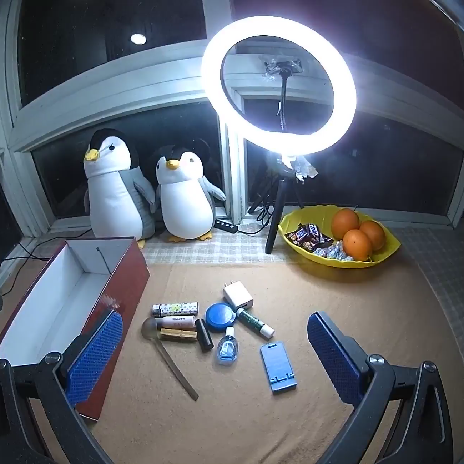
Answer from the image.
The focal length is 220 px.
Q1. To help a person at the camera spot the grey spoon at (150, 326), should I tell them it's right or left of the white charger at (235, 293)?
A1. left

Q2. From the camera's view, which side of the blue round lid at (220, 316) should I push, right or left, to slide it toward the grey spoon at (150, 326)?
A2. right

